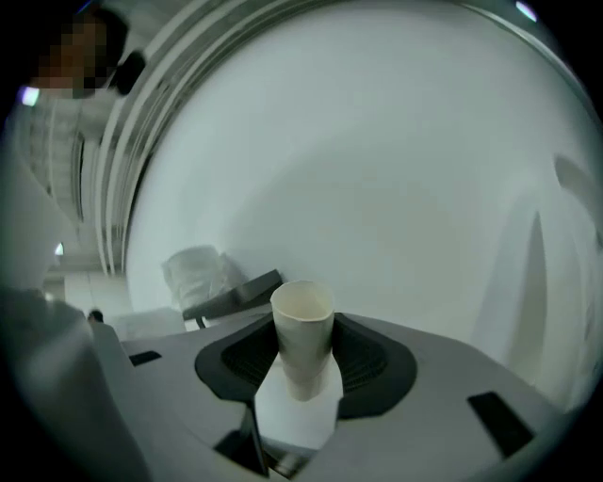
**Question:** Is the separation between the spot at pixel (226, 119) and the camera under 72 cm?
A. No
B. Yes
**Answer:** B

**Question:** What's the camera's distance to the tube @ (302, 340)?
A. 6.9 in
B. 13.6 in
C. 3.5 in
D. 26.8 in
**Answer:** C

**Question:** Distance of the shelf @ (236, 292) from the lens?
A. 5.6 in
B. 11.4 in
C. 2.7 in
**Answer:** A

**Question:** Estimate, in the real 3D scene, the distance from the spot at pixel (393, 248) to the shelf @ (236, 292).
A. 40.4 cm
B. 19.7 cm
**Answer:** B

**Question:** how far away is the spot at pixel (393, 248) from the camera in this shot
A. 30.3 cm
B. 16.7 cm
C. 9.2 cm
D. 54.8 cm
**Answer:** B

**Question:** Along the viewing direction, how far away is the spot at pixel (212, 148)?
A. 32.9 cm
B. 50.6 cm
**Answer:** A

